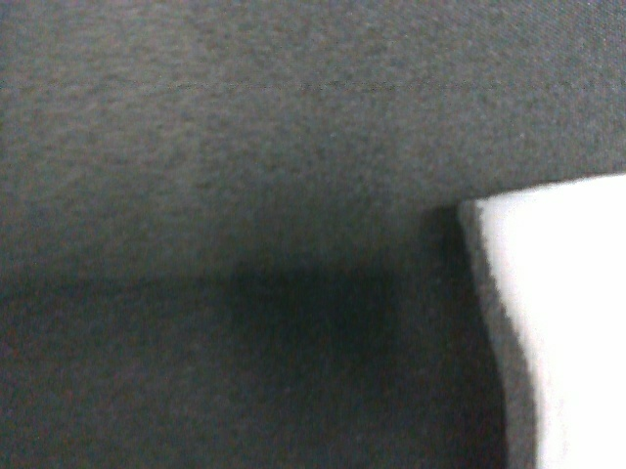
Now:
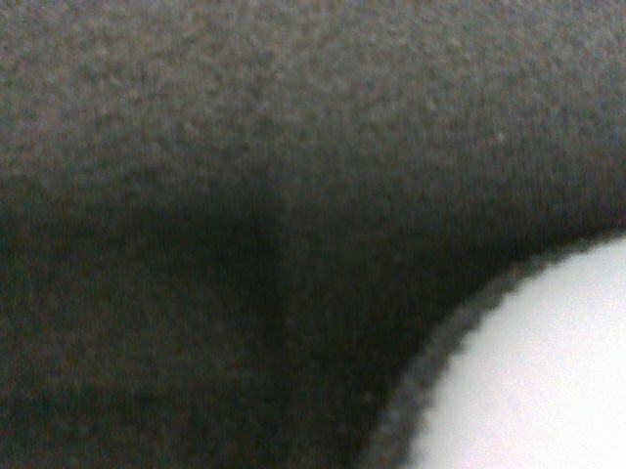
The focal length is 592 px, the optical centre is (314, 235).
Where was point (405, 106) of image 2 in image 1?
[466, 116]
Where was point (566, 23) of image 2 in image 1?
[560, 73]
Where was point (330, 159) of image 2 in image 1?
[421, 146]
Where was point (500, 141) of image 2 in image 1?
[520, 138]
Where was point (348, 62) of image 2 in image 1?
[434, 90]
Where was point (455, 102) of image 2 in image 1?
[495, 115]
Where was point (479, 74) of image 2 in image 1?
[509, 100]
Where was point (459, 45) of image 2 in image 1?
[498, 83]
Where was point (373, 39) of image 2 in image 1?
[449, 78]
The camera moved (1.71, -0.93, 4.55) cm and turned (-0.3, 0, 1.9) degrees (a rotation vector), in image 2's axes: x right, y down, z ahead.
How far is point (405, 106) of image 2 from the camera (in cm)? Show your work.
Same point in image 1: (466, 116)
Lens distortion: small
Corrected for the turn = (466, 116) rotated by (0.3, 0, -1.9) degrees = (462, 108)
Shift in x = 462 − 405 = 57 px
Pixels from centre = 462 − 314 = 148 px
Depth = (focal length × move right − pixels from centre × move ahead) / shift = (592 × 1.71 − 148 × 4.55) / 57 = (1012.32 − 673.4) / 57 = 338.92 / 57 = 5.9 cm
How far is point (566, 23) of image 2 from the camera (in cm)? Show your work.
Same point in image 1: (560, 73)
Lens distortion: small
Corrected for the turn = (560, 73) rotated by (0.3, 0, -1.9) degrees = (555, 62)
Shift in y = 62 − 23 = 39 px
Pixels from centre = 62 − 235 = -173 px
Depth = (focal length × move down − pixels from centre × move ahead) / shift = (592 × (-0.93) − (-173) × 4.55) / 39 = (-550.56 − (-787.15)) / 39 = 236.59 / 39 = 6.1 cm
